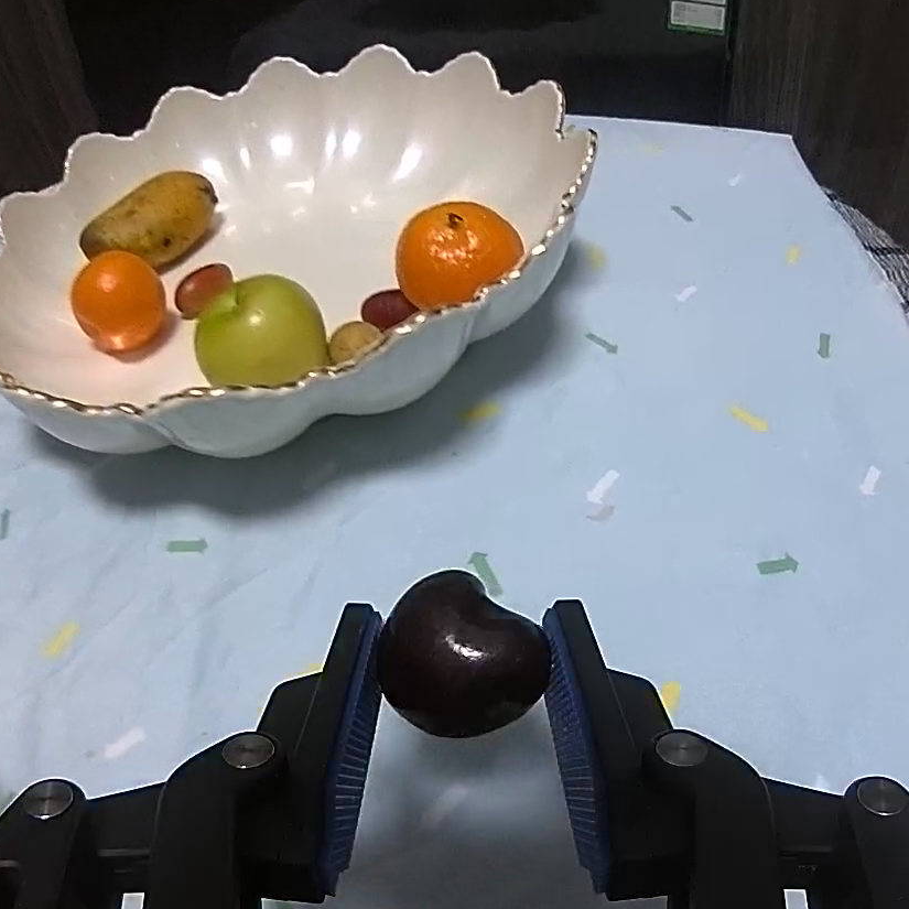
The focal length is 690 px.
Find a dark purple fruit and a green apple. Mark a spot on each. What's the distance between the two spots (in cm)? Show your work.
Dark purple fruit: at (460, 667), depth ≈ 10.7 cm
Green apple: at (258, 334), depth ≈ 21.8 cm
Difference in the image plane ≈ 9.8 cm
Depth difference = 21.8 − 10.7 = 11.1 cm
Total distance = √(difference in the image plane² + depth difference²) = √(9.8² + 11.1²) = 14.8 cm
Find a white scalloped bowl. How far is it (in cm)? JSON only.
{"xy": [318, 164], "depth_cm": 35.2}
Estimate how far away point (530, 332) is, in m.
0.27
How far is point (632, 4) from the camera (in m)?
0.42
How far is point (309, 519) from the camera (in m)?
0.22
